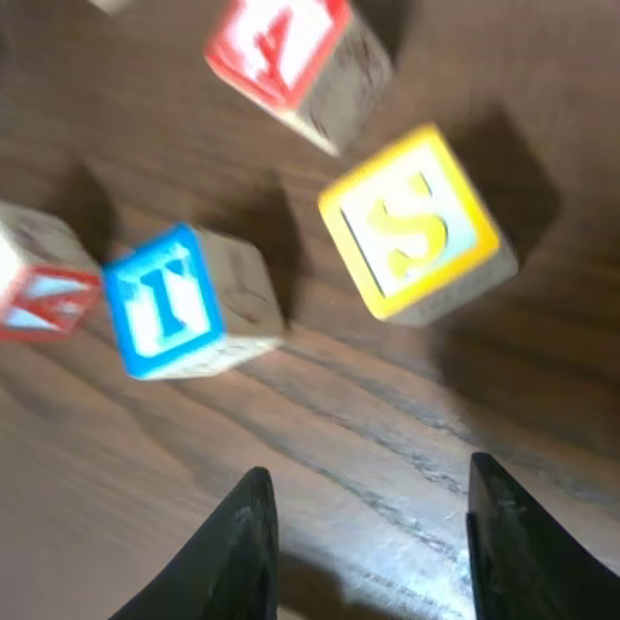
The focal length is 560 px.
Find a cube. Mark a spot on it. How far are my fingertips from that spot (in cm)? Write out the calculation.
Where the fingertips would meet: at (353, 512), depth: about 9.5 cm
Cube: at (197, 319), depth: about 13.3 cm
Ahead = object depth - fingertip depth = 13.3 - 9.5 = 3.8 cm
Right of the fingertips: about -3.7 cm
Down from the fingertips: about -3.2 cm
Distance = sqrt(ahead^2 + right^2 + down^2) = sqrt(3.8^2 + (-3.7)^2 + (-3.2)^2) = 6.2 cm
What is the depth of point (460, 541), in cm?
13.4
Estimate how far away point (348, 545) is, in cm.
14.5
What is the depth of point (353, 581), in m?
0.144
